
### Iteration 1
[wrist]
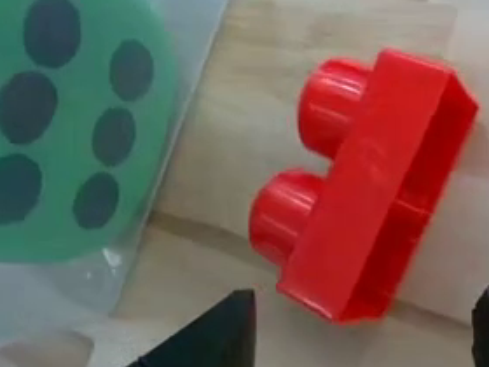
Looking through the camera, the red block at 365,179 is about 5 inches away.
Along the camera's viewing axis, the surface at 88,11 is 6 inches out.
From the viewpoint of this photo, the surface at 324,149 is 6 inches away.

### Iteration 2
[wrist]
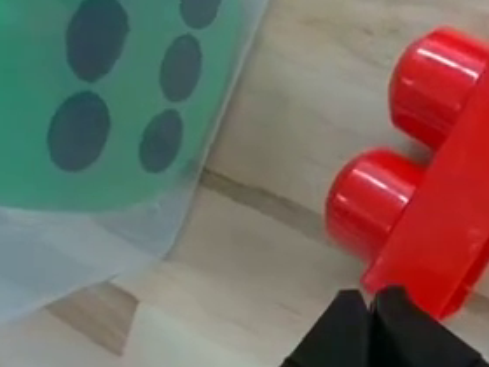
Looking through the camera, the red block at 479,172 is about 4 inches away.
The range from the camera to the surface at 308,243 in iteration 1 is 5 inches.
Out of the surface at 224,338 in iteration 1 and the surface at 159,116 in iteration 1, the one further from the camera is the surface at 159,116 in iteration 1.

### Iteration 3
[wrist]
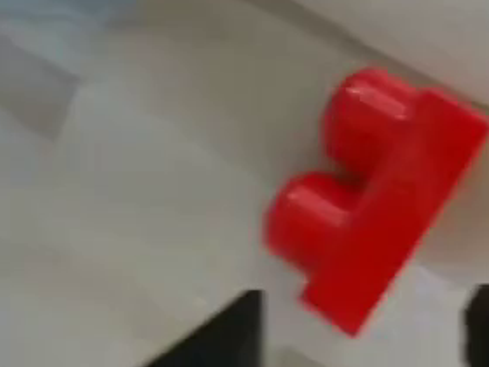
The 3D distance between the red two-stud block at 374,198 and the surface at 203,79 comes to 3 inches.

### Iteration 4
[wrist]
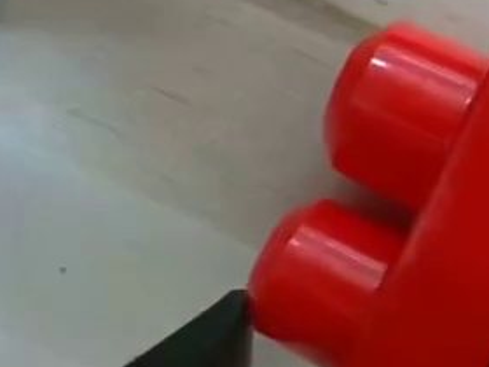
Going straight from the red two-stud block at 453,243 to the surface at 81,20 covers 3 inches.
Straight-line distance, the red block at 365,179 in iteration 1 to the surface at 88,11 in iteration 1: 3 inches.
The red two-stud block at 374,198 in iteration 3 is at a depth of 5 inches.
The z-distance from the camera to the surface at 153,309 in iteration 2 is 7 inches.
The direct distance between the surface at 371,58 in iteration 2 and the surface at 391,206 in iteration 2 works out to 2 inches.
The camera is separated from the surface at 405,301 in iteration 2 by 4 inches.
